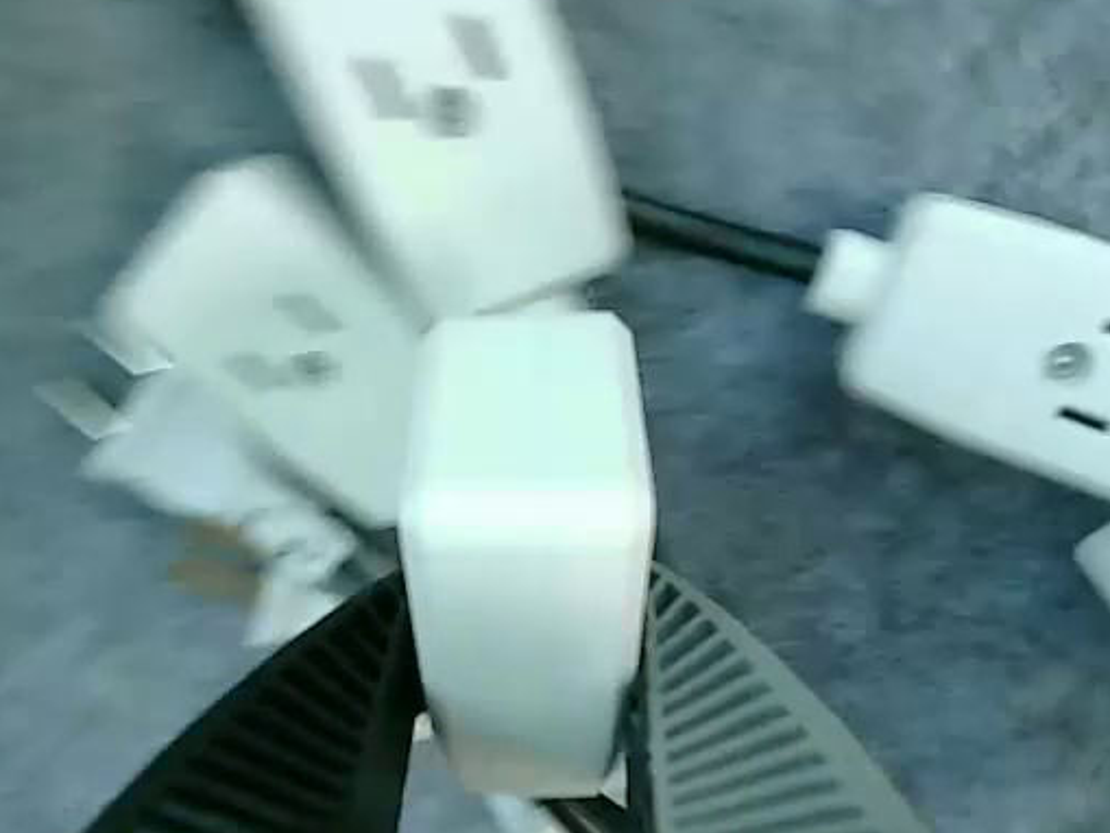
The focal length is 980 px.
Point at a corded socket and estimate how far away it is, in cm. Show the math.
Pixel: (1041, 347)
Edge pixels: (992, 453), (1066, 230)
Size in pixels = sqrt((1066 - 992)**2 + (453 - 230)**2) = 235 px
Actual size ~ 3.0 cm
Distance = focal length * actual size / size in pixels = 980 * 3.0 / 235 = 12.5 cm
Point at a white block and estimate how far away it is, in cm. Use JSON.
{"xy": [524, 480], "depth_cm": 9.6}
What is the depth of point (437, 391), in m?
0.107
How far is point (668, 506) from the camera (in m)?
0.168
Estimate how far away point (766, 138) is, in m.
0.145
